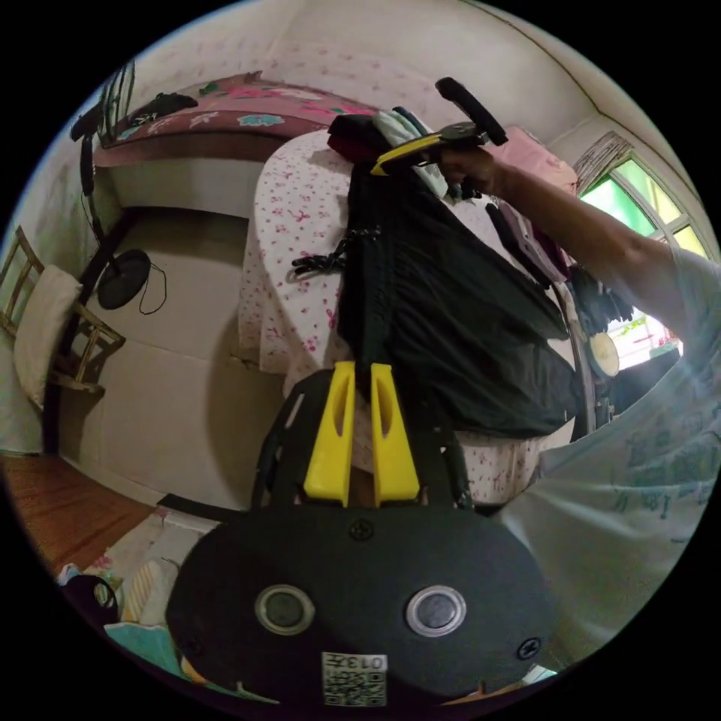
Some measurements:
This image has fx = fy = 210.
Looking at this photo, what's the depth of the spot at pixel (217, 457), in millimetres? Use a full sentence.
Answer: The distance from the camera to the spot at pixel (217, 457) is 723 mm.
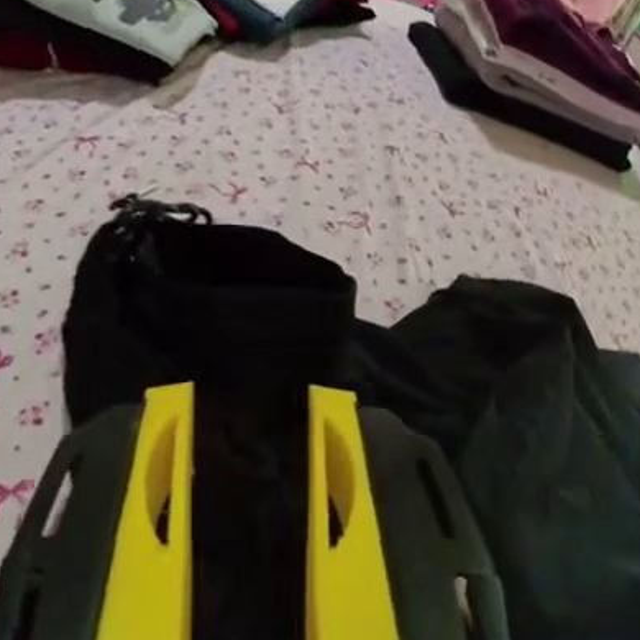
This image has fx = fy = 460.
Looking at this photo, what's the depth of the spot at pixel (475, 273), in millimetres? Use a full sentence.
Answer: The distance from the camera to the spot at pixel (475, 273) is 397 mm.
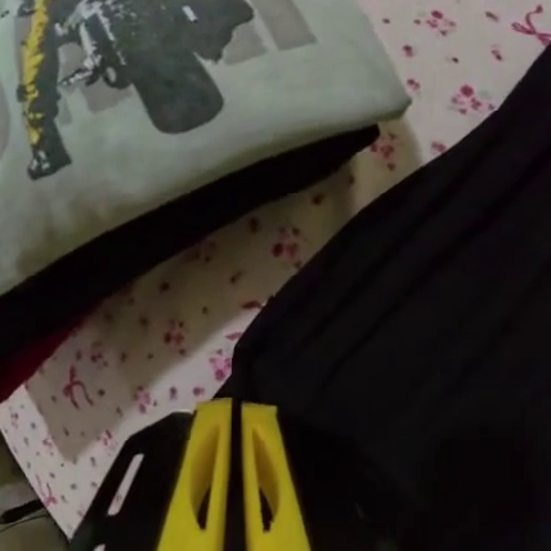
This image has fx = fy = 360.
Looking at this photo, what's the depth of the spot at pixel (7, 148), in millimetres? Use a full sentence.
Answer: The distance from the camera to the spot at pixel (7, 148) is 97 mm.
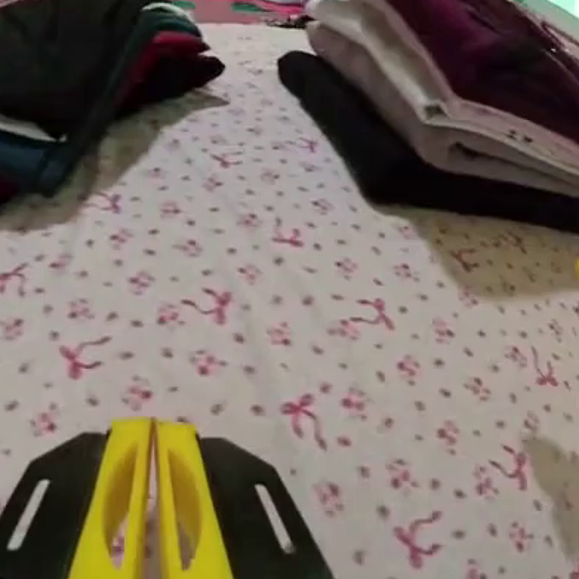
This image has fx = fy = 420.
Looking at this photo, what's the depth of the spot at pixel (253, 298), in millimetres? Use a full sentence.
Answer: The distance from the camera to the spot at pixel (253, 298) is 272 mm.
